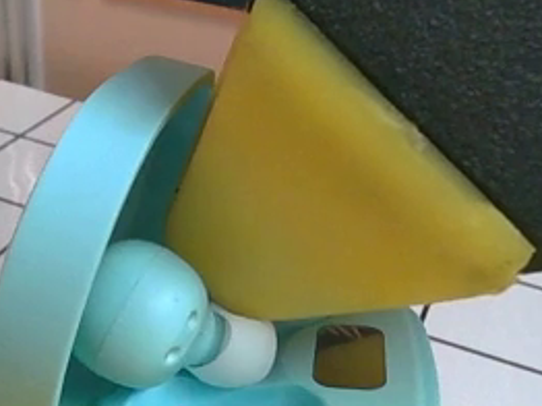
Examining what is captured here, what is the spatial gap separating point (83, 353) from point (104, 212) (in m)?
0.016

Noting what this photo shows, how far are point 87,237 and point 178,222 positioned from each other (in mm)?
13

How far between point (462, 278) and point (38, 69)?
88.1 centimetres

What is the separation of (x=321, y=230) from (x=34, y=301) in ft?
0.089

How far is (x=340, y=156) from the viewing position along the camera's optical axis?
6.6 centimetres

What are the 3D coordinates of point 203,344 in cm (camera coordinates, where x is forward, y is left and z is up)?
(8.6, 0.7, -1.5)

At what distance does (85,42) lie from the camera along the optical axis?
2.845 ft

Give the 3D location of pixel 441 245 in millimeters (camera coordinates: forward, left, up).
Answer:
(67, -14, -3)

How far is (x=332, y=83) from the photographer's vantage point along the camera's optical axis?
63 millimetres

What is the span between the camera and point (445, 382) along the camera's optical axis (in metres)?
0.530

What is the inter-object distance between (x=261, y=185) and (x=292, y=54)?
0.045ft

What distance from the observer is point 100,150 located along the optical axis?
0.249ft

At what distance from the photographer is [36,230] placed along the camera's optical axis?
0.074m

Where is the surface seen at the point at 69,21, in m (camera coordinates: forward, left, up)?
(0.863, 0.215, 0.192)

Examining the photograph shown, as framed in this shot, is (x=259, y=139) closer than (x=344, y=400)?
Yes

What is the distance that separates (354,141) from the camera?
6.4 centimetres

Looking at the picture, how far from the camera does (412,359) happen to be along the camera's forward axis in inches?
3.88

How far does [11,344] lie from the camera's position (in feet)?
0.249
